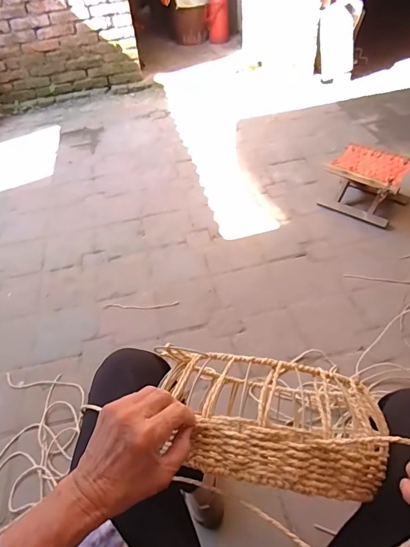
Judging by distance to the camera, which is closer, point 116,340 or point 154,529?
point 154,529

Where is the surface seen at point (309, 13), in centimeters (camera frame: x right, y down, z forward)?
(64.7, -160.7, 230.5)

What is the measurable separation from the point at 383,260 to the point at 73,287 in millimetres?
1105

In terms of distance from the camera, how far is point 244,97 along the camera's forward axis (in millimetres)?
2532

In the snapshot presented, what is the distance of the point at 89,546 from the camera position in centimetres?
37.4

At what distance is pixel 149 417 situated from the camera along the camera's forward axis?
34.2 centimetres

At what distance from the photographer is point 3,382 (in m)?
1.090

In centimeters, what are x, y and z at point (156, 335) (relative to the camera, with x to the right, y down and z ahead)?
(-15.2, 19.5, 117.9)

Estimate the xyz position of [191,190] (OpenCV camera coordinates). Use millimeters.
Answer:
(-63, -395, 1756)

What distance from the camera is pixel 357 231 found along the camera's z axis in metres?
1.422

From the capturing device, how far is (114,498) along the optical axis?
32.3 cm

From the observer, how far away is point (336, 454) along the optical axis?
378 mm

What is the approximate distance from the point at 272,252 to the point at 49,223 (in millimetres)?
966

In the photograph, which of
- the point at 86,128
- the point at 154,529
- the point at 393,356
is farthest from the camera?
the point at 86,128

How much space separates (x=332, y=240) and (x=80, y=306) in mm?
940

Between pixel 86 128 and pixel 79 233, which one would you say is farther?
pixel 86 128

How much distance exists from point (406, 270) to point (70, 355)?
3.734 ft

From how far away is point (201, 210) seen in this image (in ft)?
5.357

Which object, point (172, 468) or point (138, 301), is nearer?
point (172, 468)

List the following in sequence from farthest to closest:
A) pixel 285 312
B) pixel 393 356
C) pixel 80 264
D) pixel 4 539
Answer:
pixel 80 264, pixel 285 312, pixel 393 356, pixel 4 539

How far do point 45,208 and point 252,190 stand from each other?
0.956m

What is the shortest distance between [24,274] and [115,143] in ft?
3.585

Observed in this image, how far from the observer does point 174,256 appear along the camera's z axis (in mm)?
1439
